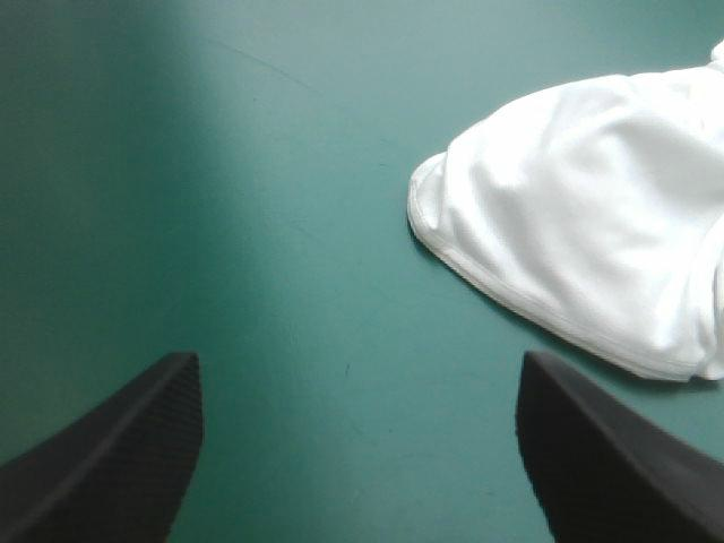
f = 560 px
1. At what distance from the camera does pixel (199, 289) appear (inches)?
Seen from the camera, pixel (199, 289) lies at a depth of 10.3 in.
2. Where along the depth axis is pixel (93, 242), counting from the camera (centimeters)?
From the viewpoint of this photo, pixel (93, 242) is 28.6 cm away.
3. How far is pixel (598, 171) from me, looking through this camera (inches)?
Looking through the camera, pixel (598, 171) is about 9.6 in away.
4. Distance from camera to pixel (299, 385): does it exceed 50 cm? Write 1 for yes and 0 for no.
0
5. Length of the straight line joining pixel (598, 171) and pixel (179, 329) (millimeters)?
The 3D distance between pixel (598, 171) and pixel (179, 329) comes to 196 mm.
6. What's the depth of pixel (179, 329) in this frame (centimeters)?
The camera is separated from pixel (179, 329) by 24.8 cm.
